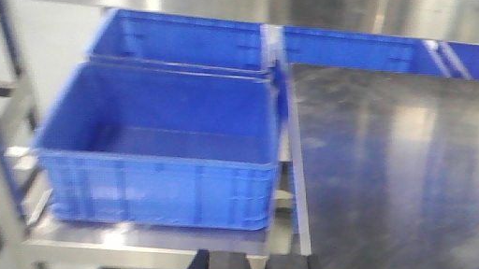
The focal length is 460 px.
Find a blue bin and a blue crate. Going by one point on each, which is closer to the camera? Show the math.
Blue bin: at (318, 47), depth ≈ 120.5 cm
Blue crate: at (150, 147), depth ≈ 106.2 cm
Compare the depths: 106.2 < 120.5
Closer to the camera: blue crate
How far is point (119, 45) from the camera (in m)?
1.160
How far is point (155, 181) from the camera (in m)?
0.820
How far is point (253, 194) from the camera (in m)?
0.848
